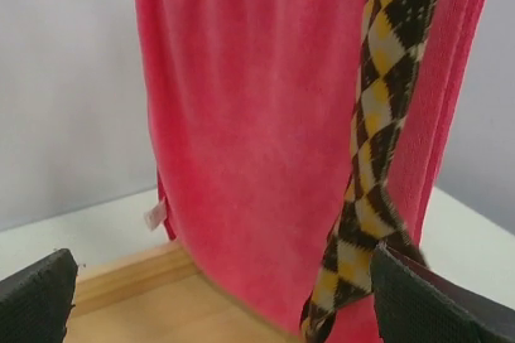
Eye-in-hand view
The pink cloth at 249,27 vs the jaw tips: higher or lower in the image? In the image, the pink cloth at 249,27 appears higher than the jaw tips.
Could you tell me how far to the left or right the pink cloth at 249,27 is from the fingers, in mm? Maybe 20 millimetres right.
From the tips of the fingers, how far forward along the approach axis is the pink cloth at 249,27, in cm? 22.7 centimetres.
